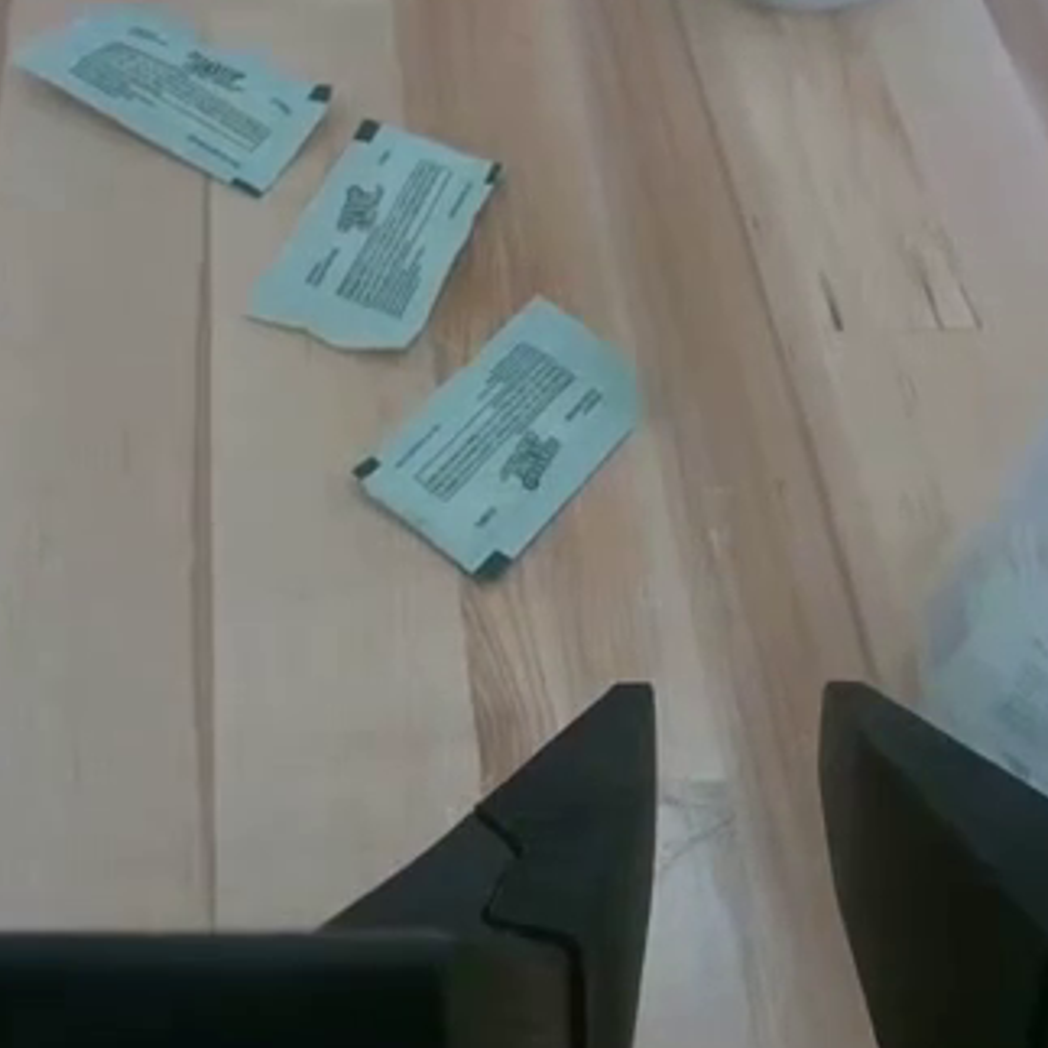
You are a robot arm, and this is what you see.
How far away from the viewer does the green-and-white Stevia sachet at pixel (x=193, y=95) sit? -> Maybe 23.9 centimeters.
